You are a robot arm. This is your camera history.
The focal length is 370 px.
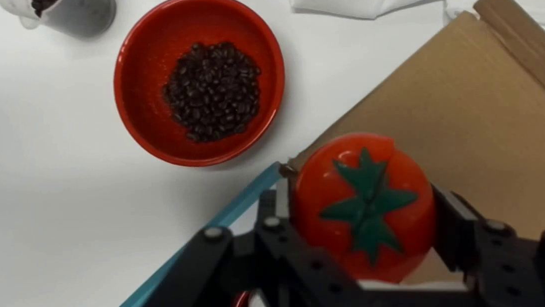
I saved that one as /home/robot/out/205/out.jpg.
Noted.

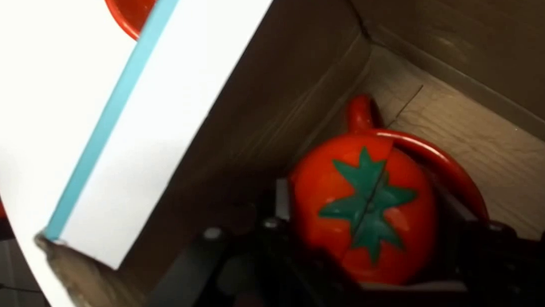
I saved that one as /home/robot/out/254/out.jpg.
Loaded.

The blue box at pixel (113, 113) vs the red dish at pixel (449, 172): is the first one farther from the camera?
no
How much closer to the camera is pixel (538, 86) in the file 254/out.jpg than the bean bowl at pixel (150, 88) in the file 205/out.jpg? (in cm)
24.0
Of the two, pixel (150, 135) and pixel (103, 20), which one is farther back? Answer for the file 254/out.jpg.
pixel (103, 20)
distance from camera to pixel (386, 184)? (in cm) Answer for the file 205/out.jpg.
14.2
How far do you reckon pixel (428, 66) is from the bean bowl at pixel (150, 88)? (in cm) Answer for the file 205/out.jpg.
27.6
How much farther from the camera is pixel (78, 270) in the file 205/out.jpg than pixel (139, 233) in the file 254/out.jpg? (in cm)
28.2
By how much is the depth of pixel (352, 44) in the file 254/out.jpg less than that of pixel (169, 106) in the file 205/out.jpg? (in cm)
18.2
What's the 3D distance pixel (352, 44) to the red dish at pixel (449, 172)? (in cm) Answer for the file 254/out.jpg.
9.3
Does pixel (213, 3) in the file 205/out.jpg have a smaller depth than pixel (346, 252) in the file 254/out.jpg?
no
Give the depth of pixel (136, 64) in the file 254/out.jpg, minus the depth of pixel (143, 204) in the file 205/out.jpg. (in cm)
-28.7
